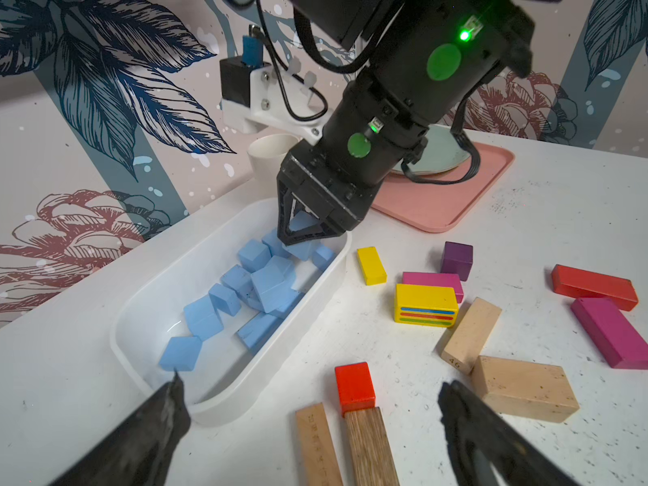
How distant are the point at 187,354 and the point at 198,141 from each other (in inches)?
14.52

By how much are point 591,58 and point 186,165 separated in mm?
739

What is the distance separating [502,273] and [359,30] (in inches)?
11.94

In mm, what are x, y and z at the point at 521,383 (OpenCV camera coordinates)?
(151, 101, 221)

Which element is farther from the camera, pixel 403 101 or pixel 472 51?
pixel 403 101

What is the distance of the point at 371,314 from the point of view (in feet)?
1.02

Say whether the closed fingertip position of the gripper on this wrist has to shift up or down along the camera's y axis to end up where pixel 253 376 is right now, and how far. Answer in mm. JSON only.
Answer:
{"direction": "down", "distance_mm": 51}

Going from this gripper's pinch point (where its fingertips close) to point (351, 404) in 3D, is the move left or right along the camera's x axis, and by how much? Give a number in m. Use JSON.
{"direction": "right", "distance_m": 0.027}

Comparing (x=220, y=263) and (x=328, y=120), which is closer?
(x=328, y=120)

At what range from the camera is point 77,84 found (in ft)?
1.13

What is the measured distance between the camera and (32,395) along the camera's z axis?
0.28m

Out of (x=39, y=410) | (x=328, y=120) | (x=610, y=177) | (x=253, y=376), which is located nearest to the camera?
(x=328, y=120)

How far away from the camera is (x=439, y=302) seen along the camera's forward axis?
0.920 ft

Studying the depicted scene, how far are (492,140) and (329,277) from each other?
50.3 centimetres

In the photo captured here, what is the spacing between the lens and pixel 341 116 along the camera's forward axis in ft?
0.58

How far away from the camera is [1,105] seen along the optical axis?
0.983 feet

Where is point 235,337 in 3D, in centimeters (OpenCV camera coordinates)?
(-10.0, 9.9, 30.4)

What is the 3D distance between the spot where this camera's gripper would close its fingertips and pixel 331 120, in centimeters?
15.5

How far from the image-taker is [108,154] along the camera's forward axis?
1.292ft

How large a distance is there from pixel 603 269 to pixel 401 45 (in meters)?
0.35

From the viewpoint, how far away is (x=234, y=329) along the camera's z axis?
12.27 inches

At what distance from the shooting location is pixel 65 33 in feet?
1.05

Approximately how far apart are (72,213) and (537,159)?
30.03 inches

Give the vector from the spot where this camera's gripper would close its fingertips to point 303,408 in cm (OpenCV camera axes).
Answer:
(-1.4, 9.0, 15.2)

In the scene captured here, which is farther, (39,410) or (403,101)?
(39,410)

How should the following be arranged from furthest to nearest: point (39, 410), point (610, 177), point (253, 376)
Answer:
point (610, 177), point (39, 410), point (253, 376)

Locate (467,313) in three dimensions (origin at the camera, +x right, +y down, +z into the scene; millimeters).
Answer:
(143, 66, 284)
